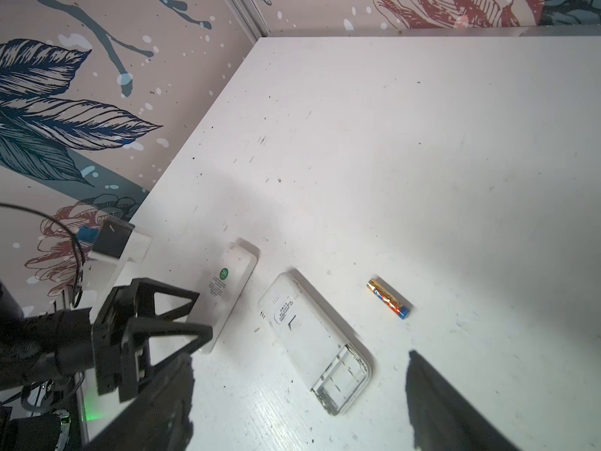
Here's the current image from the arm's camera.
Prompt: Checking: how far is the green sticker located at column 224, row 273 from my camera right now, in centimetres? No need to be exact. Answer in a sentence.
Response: The depth of the green sticker located at column 224, row 273 is 34 cm.

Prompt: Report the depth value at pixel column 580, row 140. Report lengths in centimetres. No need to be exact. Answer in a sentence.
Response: In this image, the depth of pixel column 580, row 140 is roughly 21 cm.

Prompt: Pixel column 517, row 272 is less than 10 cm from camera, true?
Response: No.

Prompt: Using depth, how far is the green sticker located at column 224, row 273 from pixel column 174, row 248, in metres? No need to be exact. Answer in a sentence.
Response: The segment joining the green sticker located at column 224, row 273 and pixel column 174, row 248 has a length of 0.15 m.

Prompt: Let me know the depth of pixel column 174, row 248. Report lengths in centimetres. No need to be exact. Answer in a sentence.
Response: From the lens, pixel column 174, row 248 is about 44 cm away.

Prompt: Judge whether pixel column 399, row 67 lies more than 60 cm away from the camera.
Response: No.

